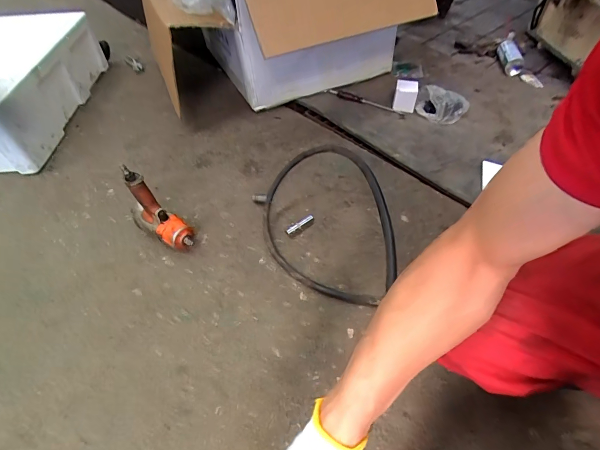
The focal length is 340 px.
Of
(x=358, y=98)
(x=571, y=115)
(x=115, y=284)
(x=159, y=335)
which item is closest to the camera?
(x=571, y=115)

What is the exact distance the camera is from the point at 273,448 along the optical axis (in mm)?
569

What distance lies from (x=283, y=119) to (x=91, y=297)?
0.78m

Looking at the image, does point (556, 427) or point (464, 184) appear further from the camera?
point (464, 184)

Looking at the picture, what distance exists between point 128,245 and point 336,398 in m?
0.73

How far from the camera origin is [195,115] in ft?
3.86

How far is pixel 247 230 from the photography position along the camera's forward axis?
0.88 metres

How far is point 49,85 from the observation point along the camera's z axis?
3.574 feet

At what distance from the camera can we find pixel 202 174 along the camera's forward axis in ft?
3.35

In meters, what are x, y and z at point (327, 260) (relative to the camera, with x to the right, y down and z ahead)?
(0.065, 0.084, 0.811)

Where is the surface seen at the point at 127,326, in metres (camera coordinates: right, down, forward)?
(-0.363, 0.214, 0.724)

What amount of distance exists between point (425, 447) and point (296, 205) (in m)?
0.59

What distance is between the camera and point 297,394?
0.62 metres

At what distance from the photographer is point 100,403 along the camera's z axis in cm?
62.6

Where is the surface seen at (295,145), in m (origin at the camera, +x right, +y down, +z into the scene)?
(-0.015, -0.250, 1.072)

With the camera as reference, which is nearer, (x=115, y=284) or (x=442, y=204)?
(x=115, y=284)

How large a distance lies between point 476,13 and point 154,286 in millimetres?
1840

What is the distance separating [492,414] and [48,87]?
144.1cm

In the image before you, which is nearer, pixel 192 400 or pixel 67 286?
pixel 192 400

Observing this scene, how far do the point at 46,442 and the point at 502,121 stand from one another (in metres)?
1.37

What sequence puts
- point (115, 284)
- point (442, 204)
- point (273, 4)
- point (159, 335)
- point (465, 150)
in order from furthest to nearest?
point (465, 150) → point (442, 204) → point (115, 284) → point (159, 335) → point (273, 4)

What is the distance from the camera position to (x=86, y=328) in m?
0.73

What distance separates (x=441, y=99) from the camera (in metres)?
1.07
